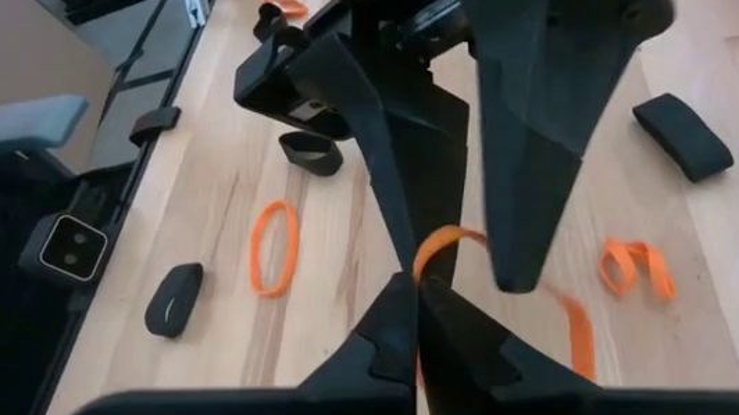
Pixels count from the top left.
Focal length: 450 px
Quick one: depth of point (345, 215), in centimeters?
31.3 cm, roughly.
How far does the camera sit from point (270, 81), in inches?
It's roughly 6.4 in from the lens.
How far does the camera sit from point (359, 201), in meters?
About 0.314 m.
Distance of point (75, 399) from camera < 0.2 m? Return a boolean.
false
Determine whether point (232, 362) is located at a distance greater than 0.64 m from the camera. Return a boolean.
false
